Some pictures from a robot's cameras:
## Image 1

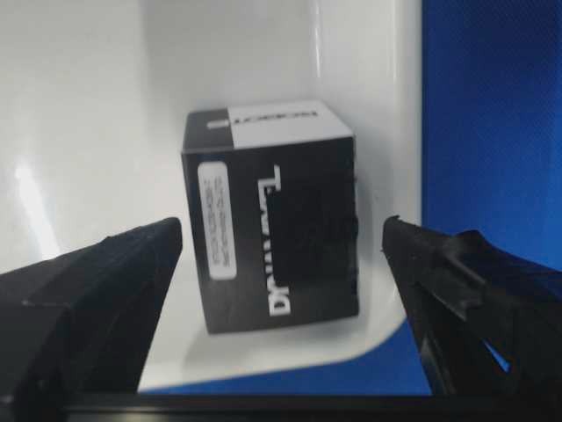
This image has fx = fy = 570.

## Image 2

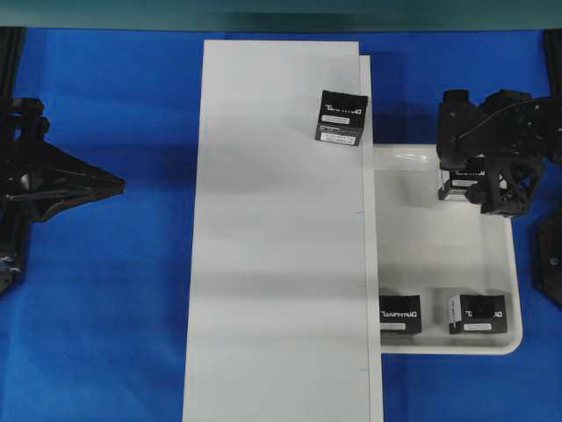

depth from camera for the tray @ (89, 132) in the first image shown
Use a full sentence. The z-distance from the camera to the tray @ (89, 132) in the first image shown is 0.20 m.
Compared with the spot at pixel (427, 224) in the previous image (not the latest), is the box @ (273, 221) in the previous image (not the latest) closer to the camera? yes
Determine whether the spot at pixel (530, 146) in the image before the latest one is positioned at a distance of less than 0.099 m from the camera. no
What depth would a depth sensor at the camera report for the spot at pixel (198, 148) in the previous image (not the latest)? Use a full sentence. The camera is separated from the spot at pixel (198, 148) in the previous image (not the latest) by 0.14 m.
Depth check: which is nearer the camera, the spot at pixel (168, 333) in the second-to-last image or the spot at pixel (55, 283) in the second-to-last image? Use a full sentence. In the depth comparison of the spot at pixel (168, 333) in the second-to-last image and the spot at pixel (55, 283) in the second-to-last image, the closer one is the spot at pixel (55, 283) in the second-to-last image.
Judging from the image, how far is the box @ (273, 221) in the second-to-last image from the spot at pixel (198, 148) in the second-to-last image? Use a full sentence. The estimated distance from the spot at pixel (198, 148) in the second-to-last image to the box @ (273, 221) in the second-to-last image is 0.03 m.
